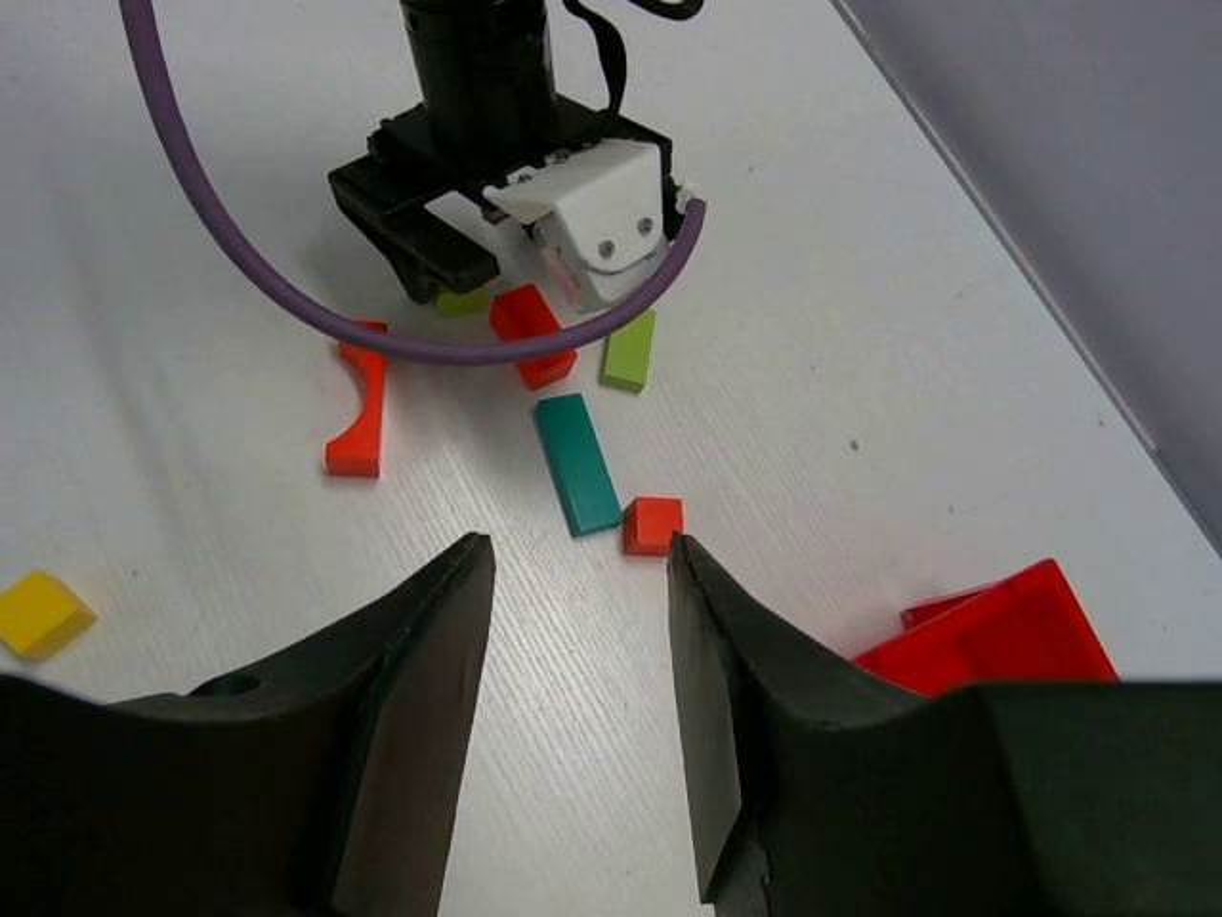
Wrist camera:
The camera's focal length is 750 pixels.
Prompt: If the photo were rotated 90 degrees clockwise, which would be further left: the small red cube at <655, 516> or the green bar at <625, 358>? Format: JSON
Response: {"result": "the small red cube"}

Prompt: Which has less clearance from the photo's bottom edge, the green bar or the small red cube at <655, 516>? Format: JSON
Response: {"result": "the small red cube"}

